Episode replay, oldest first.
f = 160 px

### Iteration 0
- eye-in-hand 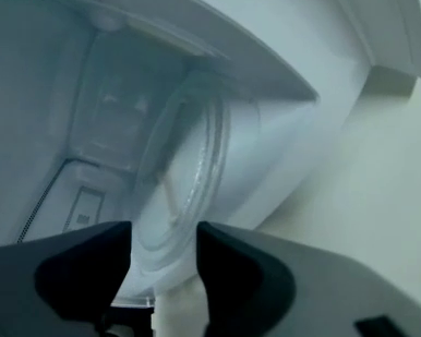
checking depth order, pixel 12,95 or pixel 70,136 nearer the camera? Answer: pixel 12,95
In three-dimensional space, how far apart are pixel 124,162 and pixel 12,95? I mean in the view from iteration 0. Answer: 11.1 inches
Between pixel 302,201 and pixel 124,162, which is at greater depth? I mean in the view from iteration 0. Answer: pixel 124,162

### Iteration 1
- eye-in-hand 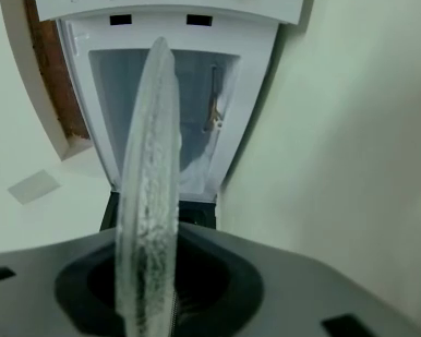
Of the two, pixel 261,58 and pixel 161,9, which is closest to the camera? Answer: pixel 161,9
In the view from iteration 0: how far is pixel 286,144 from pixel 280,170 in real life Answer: 0.7 inches
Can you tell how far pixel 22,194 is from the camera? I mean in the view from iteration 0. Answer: 5.0 inches

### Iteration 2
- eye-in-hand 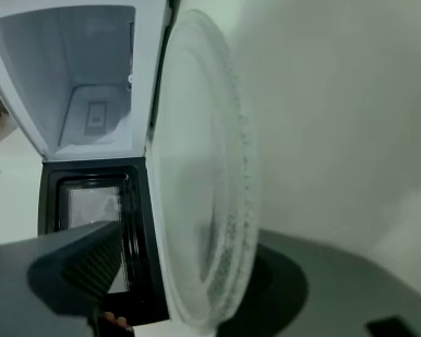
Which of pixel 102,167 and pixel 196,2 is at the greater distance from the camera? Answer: pixel 102,167
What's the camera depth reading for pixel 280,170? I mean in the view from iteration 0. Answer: 3.7 inches
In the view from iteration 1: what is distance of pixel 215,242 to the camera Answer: 3.4 inches
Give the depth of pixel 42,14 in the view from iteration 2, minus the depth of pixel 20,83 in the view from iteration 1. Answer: -5.6 inches
